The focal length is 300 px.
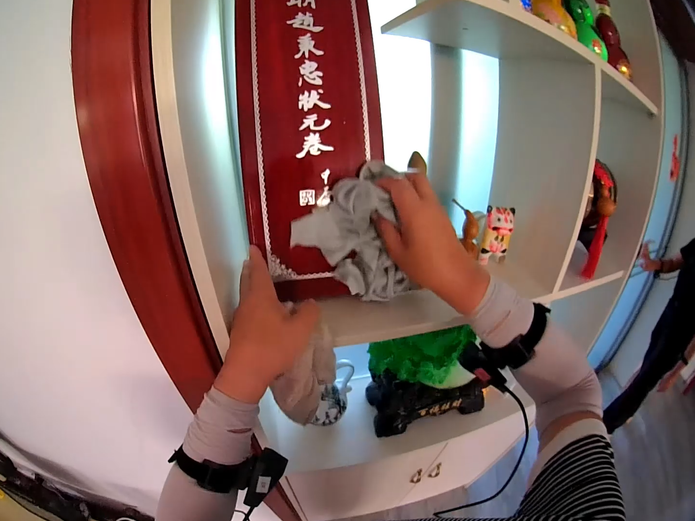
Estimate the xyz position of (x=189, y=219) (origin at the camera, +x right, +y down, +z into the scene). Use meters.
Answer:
(-0.127, -0.034, 0.217)

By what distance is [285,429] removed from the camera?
57.4 cm

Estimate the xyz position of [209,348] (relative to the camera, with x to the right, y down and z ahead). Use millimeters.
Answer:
(-143, 93, 279)

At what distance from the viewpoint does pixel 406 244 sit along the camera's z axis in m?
0.295

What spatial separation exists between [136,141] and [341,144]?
0.225 metres

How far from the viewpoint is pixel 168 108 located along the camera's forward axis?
0.551 ft

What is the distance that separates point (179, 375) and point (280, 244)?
201 millimetres

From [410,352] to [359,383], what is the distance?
0.244 m

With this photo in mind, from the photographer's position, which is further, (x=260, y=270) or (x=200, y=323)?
(x=260, y=270)

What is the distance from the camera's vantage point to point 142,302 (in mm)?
231

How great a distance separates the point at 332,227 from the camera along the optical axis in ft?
1.122

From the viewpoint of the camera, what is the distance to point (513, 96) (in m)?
0.413

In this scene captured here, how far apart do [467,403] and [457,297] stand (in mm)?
491

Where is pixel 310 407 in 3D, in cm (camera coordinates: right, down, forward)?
(-3.9, 17.1, 31.6)

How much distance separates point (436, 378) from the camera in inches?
20.72

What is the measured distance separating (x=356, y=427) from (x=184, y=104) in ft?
2.246

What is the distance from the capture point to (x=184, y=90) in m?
0.284

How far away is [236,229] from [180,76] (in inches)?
8.81

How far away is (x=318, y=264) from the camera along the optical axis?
1.186 feet
